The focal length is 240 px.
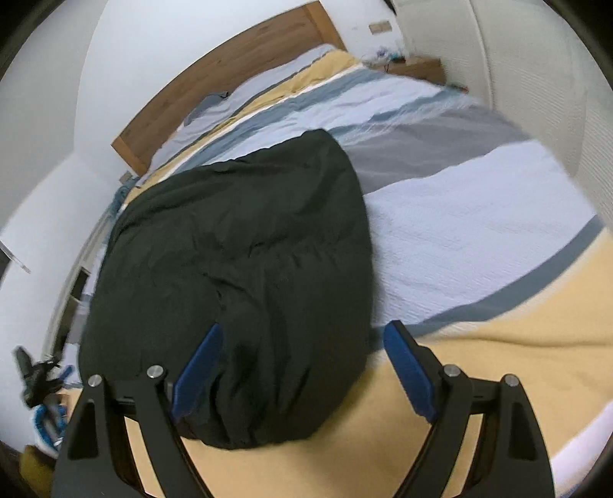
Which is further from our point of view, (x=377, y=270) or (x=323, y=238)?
(x=377, y=270)

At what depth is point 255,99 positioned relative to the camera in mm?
1020

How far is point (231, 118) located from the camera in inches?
41.51

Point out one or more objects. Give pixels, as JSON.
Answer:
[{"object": "yellow band", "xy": [478, 363]}]

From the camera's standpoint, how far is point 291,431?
13.2 centimetres

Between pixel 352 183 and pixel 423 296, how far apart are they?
0.409ft

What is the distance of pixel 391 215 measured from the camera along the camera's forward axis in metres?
0.264

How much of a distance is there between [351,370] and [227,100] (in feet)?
4.867

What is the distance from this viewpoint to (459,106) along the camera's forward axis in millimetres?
332

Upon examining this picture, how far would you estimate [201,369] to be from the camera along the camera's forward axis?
8.2 cm

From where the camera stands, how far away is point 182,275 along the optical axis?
6.83 inches

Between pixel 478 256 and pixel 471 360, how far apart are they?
0.341 feet

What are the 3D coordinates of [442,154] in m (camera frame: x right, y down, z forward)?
(0.214, -0.157, 0.286)

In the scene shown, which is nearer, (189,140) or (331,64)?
(331,64)

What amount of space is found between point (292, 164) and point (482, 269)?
224 millimetres

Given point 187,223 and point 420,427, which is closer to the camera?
point 420,427

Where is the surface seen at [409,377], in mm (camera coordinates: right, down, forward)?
(42, 47, 76)

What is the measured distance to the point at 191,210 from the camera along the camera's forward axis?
0.221m
